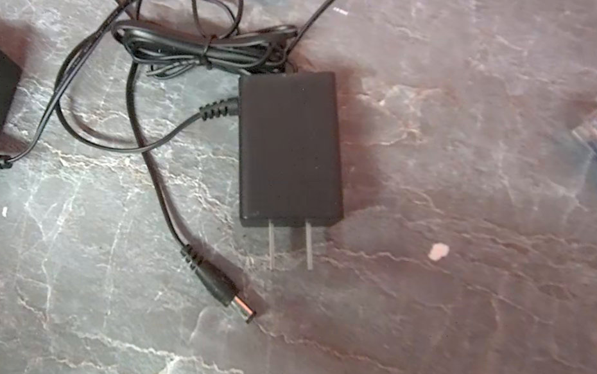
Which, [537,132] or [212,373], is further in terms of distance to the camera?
[537,132]

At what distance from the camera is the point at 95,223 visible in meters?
0.163

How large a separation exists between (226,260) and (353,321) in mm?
51

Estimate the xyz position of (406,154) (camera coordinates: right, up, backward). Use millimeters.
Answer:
(40, 12, -181)

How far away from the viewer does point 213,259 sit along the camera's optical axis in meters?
0.166

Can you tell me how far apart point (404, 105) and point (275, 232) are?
2.78 inches

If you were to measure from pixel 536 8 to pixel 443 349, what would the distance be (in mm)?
134

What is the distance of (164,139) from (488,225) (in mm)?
126

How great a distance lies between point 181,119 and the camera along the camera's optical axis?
175 millimetres

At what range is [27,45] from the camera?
17.4 cm

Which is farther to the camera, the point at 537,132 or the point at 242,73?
the point at 537,132

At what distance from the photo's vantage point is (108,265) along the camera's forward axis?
0.161 metres

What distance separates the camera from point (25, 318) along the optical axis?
15.4cm

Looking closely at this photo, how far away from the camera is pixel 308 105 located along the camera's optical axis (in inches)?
6.04

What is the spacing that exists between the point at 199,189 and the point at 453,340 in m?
0.106

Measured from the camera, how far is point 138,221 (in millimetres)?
165

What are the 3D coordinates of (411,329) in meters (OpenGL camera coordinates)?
(0.039, -0.048, -0.169)

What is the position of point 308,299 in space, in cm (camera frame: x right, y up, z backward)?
(0.2, -3.9, -16.7)

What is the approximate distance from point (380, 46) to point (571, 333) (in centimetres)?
12.0

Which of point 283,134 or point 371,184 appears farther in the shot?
point 371,184

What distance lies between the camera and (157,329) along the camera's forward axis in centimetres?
15.9
